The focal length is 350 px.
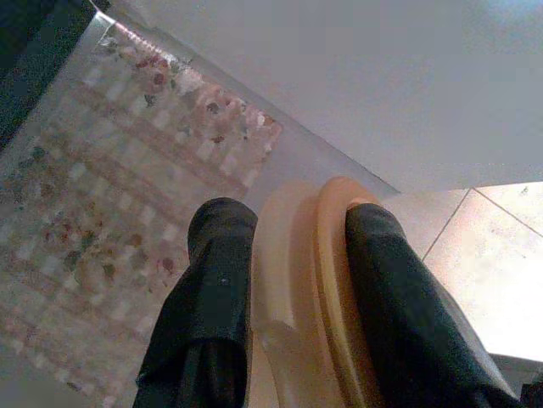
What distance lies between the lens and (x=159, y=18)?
1.949 feet

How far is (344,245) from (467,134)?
0.315m

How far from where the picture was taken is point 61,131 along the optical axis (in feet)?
2.178

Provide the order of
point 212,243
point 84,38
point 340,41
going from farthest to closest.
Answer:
point 84,38
point 340,41
point 212,243

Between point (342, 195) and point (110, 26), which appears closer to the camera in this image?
point (342, 195)

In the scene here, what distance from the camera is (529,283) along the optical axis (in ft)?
2.274

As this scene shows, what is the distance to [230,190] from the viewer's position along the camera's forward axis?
2.207 feet

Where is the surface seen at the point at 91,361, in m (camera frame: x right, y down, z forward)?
(-0.360, 0.309, 0.669)

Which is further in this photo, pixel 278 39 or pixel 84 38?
pixel 84 38

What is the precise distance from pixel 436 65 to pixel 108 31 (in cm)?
63.9

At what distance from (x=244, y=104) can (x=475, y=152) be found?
17.21 inches

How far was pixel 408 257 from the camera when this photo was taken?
62mm

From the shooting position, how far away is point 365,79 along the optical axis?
0.351m

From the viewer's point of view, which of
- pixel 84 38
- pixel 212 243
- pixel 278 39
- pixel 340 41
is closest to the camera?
pixel 212 243

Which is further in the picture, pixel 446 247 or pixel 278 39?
pixel 446 247

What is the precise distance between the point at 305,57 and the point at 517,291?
0.645 metres

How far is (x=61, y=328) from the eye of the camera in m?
0.667

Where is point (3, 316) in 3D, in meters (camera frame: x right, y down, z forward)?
(-0.527, 0.219, 0.664)

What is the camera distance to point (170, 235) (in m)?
0.670

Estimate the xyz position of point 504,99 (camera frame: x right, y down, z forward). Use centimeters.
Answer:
(16.8, -7.7, 25.1)

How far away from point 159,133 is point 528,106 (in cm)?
58.8

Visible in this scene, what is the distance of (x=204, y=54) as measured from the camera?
640mm
